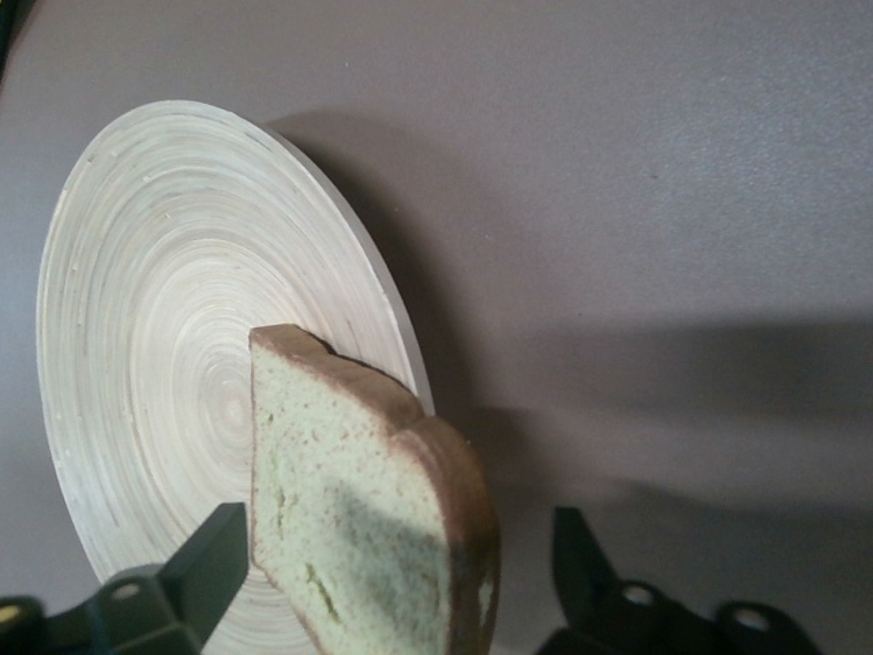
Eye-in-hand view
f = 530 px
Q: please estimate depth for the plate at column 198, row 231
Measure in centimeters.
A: 26.8 cm.
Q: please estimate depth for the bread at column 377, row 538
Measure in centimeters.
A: 16.6 cm.
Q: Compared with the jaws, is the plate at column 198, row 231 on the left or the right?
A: Left.
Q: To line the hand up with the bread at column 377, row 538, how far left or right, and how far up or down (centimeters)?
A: Left: 0.9 cm, then down: 0.6 cm.
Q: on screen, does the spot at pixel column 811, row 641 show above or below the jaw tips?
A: Below.
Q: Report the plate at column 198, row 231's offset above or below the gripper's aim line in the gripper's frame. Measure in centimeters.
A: Up: 9.7 cm.
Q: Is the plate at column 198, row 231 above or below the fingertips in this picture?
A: Above.
